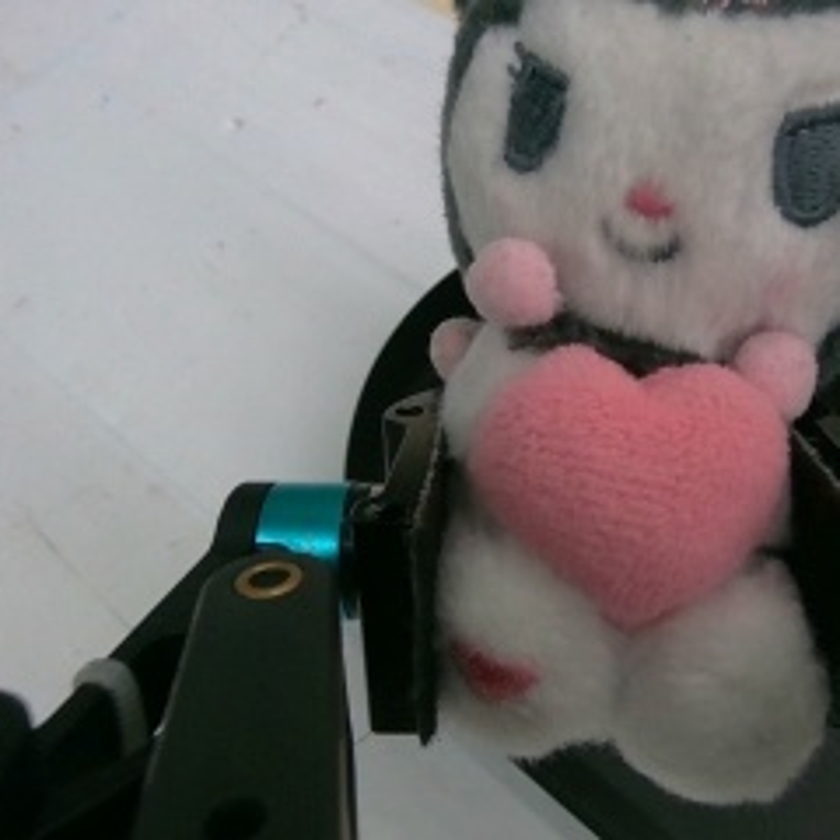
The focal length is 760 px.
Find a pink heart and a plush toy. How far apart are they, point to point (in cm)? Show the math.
Pink heart: pixel (631, 477), depth ≈ 7.4 cm
Plush toy: pixel (666, 376), depth ≈ 8.0 cm
Offset in the image plane ≈ 1.1 cm
Depth offset = 8.0 - 7.4 = 0.6 cm
Total distance = √(offset in the image plane² + depth offset²) = √(1.1² + 0.6²) = 1.3 cm
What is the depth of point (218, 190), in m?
0.276
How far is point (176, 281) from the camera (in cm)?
26.0
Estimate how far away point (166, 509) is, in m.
0.225
